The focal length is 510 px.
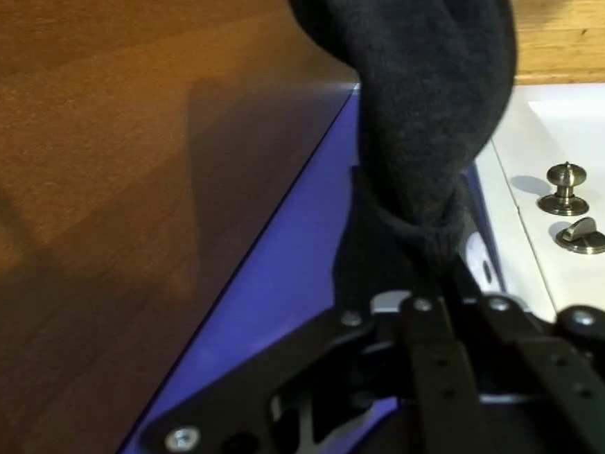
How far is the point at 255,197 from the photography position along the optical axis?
0.68 meters

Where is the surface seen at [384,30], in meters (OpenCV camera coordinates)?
(0.023, -0.055, 0.142)

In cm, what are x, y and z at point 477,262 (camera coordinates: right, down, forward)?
(5.5, 1.1, 15.6)

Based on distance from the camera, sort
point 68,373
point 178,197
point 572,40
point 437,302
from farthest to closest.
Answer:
point 572,40, point 178,197, point 68,373, point 437,302

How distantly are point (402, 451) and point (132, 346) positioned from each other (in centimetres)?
34.6

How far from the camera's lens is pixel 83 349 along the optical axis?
336 millimetres

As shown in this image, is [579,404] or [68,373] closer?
[579,404]

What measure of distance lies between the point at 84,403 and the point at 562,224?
601 mm

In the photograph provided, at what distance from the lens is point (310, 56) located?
0.97 m

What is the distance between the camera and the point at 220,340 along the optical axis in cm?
51.4

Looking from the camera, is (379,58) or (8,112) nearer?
(379,58)

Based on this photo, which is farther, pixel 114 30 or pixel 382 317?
pixel 114 30

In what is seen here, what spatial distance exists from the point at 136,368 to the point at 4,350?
0.14m

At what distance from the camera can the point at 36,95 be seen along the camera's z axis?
288 millimetres

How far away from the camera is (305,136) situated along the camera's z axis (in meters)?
0.95

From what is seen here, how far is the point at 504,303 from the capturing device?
0.12m

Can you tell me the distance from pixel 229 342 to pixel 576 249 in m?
0.43

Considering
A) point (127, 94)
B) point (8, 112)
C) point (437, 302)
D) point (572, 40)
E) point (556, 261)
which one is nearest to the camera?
point (437, 302)

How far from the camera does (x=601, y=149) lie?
3.175 feet

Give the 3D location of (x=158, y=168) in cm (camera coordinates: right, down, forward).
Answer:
(-11.7, -4.7, 42.5)

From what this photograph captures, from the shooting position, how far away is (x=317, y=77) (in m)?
1.04

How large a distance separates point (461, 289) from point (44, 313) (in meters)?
0.25

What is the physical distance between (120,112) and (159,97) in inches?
2.33
